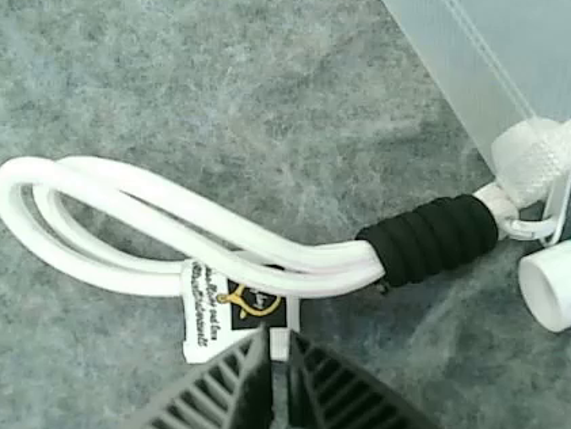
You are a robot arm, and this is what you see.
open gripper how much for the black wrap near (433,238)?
about 1.8 centimetres

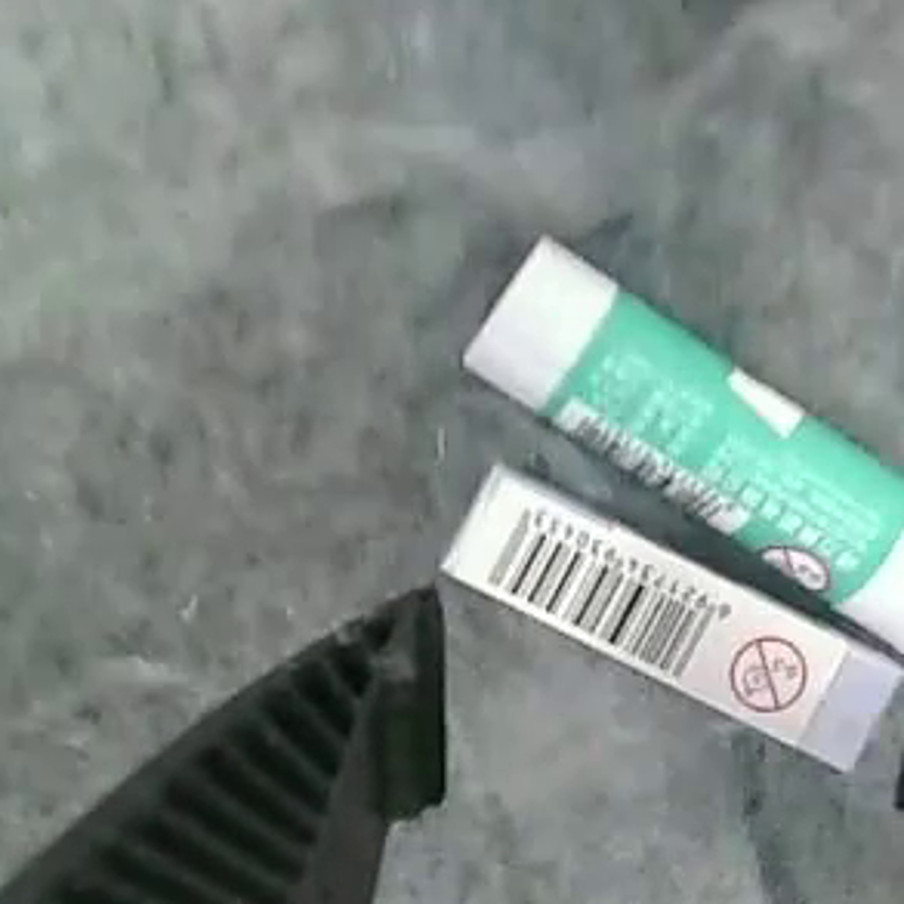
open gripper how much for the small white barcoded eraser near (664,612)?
about 1.6 centimetres

